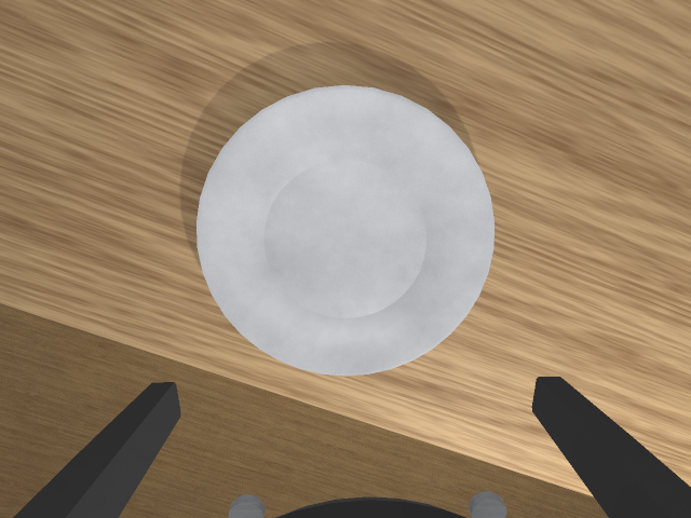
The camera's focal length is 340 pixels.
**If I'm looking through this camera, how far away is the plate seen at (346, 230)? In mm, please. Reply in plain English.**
Its depth is about 274mm.

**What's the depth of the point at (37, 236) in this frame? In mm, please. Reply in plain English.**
The camera is 282mm from the point at (37, 236).

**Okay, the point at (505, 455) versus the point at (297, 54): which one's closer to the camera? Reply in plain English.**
the point at (297, 54)

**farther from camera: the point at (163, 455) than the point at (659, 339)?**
Yes

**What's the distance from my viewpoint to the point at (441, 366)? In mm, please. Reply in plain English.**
I'd estimate 314mm.

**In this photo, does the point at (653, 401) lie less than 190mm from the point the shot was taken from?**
No

